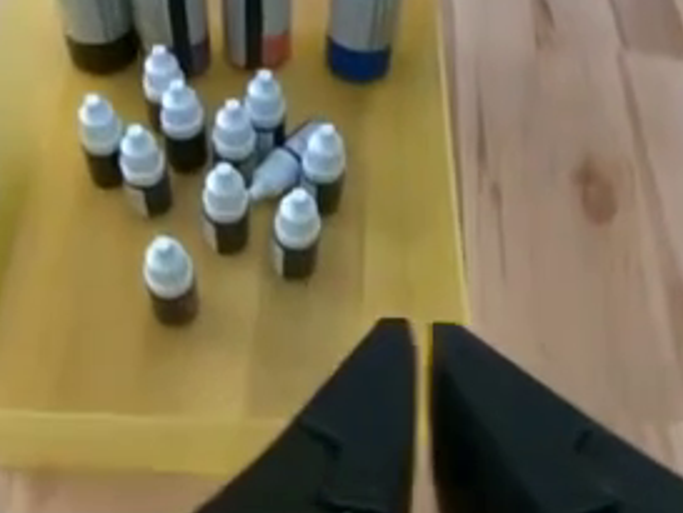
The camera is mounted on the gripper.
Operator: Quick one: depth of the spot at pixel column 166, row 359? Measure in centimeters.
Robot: Approx. 31.9 cm
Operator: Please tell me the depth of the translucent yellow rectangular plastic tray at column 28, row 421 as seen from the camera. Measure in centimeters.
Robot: Approx. 24.8 cm
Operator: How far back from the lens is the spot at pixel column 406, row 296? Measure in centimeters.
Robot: Approx. 34.2 cm
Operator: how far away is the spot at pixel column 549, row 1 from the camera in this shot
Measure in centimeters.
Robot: Approx. 45.2 cm
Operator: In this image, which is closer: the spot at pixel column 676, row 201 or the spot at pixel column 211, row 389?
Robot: The spot at pixel column 211, row 389
